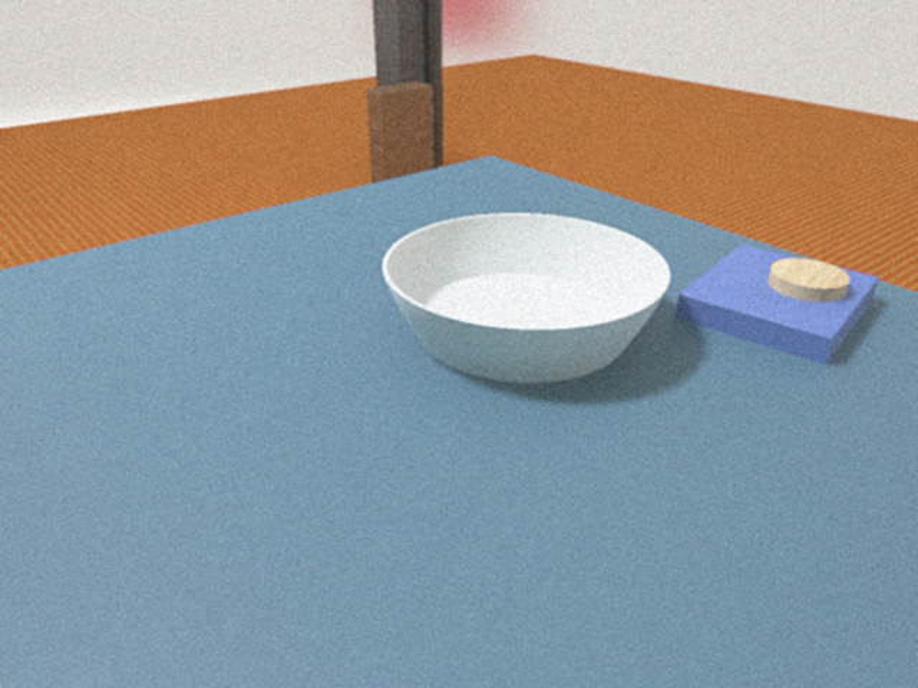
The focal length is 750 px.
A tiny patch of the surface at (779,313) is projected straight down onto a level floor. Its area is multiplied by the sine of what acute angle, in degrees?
Around 89°

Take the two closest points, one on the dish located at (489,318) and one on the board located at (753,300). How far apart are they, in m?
Around 0.016 metres

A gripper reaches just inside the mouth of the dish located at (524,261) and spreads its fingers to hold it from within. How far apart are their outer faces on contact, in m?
Around 0.108 metres

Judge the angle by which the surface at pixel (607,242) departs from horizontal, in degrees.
Around 70°

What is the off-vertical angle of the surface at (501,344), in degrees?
Around 22°

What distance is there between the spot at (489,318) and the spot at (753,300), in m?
Around 0.107 metres

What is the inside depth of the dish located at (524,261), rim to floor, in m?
Around 0.025 metres

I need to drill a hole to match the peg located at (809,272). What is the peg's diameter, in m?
Around 0.030 metres

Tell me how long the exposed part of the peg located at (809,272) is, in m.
Around 0.006 metres

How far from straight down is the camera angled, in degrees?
Around 60°

